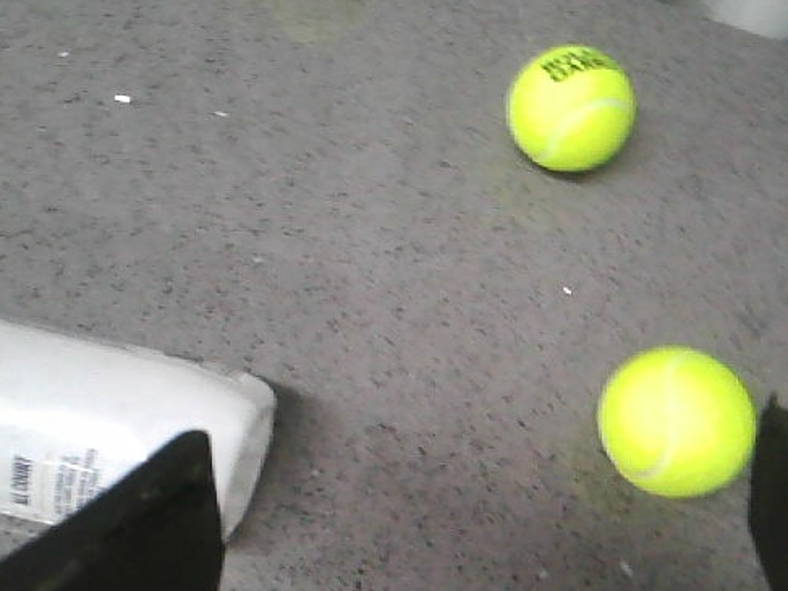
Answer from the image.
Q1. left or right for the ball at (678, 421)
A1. Right.

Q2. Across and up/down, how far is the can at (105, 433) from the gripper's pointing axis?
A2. Left 13.5 cm, down 8.8 cm.

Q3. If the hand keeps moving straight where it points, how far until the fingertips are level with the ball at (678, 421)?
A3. 19.2 cm.

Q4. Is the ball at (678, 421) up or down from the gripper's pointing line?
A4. Down.

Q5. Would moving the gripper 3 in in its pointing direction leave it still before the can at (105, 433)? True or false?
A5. True.

